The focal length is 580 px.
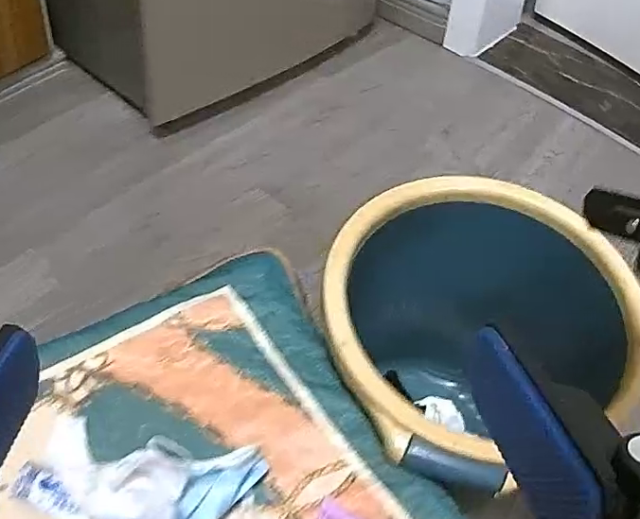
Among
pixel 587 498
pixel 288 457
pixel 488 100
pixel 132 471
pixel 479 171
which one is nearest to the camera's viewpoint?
pixel 587 498

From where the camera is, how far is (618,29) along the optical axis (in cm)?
117.2

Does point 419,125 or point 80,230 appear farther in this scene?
point 419,125

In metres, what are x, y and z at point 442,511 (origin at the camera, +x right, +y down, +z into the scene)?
(0.078, 0.158, 0.334)

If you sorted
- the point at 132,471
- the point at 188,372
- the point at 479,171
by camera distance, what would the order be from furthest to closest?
the point at 479,171
the point at 188,372
the point at 132,471

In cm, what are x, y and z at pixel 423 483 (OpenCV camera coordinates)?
(6.7, 14.2, 34.5)

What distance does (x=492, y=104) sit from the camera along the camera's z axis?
104.2cm

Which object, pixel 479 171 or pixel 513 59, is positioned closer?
pixel 479 171

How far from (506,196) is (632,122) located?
78.1 cm

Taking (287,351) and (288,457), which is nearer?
(288,457)

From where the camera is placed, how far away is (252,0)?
84.5 cm

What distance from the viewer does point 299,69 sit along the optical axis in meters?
1.059

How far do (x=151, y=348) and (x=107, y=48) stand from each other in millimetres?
639

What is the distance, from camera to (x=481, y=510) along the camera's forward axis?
1.852 feet

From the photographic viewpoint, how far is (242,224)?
798 millimetres

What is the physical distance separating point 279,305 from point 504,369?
323mm

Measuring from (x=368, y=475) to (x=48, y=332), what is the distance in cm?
47.1

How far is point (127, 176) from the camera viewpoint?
834mm

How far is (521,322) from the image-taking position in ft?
1.817

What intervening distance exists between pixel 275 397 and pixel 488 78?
3.061 feet

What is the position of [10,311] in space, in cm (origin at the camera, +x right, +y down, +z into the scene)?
(-38.5, 7.6, 66.1)

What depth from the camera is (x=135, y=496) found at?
0.274 metres

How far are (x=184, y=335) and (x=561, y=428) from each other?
0.342 meters
